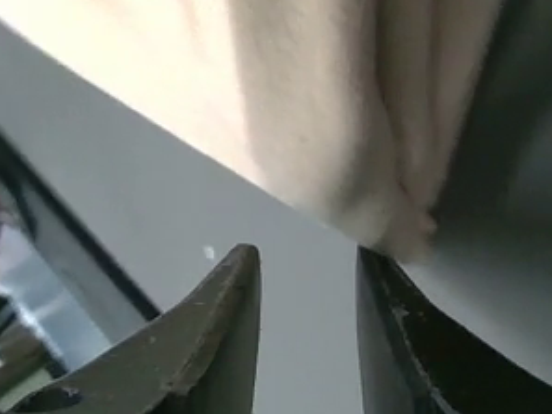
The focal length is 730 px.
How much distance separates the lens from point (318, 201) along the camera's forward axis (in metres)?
0.117

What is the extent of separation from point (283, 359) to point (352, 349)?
60 mm

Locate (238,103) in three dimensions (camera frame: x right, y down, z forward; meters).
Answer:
(-0.005, -0.015, 0.107)

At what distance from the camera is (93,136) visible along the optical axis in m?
0.288

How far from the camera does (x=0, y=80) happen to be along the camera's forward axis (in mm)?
363

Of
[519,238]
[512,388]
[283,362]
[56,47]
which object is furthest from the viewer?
[283,362]

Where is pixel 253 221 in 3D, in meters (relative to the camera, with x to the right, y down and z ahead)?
(-0.006, 0.004, 0.210)

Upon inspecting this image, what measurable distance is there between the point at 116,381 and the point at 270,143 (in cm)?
4.3

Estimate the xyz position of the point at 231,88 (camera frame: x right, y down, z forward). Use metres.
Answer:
(-0.006, -0.017, 0.106)

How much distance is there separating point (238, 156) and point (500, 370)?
0.057 meters

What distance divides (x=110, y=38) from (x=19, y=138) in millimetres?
303

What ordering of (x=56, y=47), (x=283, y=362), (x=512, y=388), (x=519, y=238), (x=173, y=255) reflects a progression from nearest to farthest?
(x=512, y=388)
(x=519, y=238)
(x=56, y=47)
(x=283, y=362)
(x=173, y=255)

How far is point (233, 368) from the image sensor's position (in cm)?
10.5

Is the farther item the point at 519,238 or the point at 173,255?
the point at 173,255

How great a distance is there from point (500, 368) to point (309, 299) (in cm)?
12.6

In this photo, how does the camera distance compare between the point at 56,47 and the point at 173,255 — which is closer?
the point at 56,47

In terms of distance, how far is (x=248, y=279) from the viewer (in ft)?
0.415

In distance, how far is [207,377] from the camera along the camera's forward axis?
84 mm

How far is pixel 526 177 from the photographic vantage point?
0.111 metres

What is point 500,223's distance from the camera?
12.2 cm

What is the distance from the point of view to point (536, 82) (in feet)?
0.322

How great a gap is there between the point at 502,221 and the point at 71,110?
0.701 feet

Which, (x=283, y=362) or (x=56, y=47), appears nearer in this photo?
(x=56, y=47)
